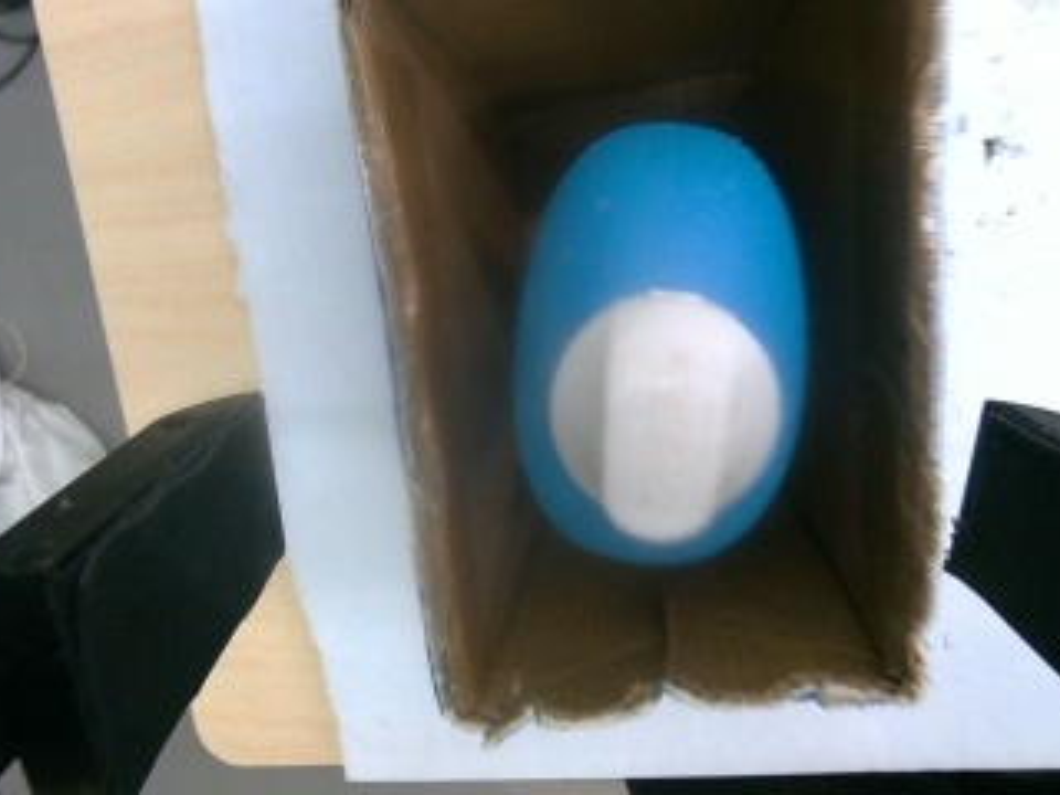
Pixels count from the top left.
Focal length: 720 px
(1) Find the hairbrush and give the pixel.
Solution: This photo doesn't show any hairbrush.
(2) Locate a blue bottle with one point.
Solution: <660, 250>
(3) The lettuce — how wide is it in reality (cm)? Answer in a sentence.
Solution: This photo doesn't show any lettuce.
